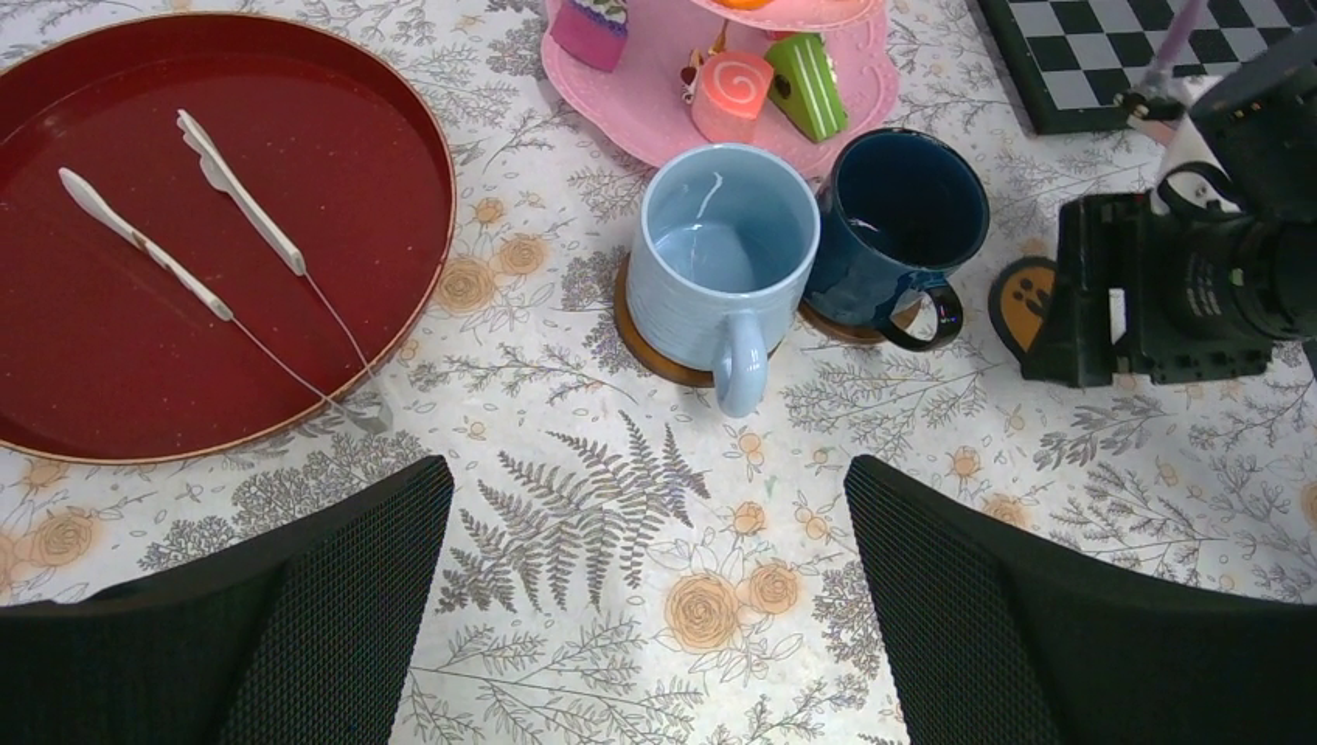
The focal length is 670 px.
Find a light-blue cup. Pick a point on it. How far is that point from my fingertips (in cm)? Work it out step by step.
Where the fingertips would meet: at (651, 464), depth ≈ 14.9 cm
Light-blue cup: at (724, 247), depth ≈ 41.5 cm
Forward = object depth - fingertip depth = 41.5 - 14.9 = 26.6 cm
Right of the fingertips ≈ 4.1 cm
Down from the fingertips ≈ -10.1 cm
Straight-line distance = sqrt(forward^2 + right^2 + down^2) = sqrt(26.6^2 + 4.1^2 + (-10.1)^2) = 28.7 cm
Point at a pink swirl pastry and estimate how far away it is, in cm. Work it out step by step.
Location: (733, 81)
Edges: (696, 89), (762, 105)
Span in pixels = sqrt((762 - 696)^2 + (105 - 89)^2) = 68 px
True span ≈ 4.5 cm
Depth = focal length * true span / span in pixels = 670 * 4.5 / 68 = 44.3 cm
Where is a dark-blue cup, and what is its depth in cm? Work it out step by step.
Location: (903, 200)
Edges: (871, 330), (924, 135)
Span in pixels = sqrt((924 - 871)^2 + (330 - 135)^2) = 202 px
True span ≈ 11.3 cm
Depth = focal length * true span / span in pixels = 670 * 11.3 / 202 = 37.5 cm
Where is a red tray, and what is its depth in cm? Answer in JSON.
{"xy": [138, 384], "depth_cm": 36.3}
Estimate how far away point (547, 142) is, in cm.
45.3
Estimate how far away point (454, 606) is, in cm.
34.3
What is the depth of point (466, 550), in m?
0.353
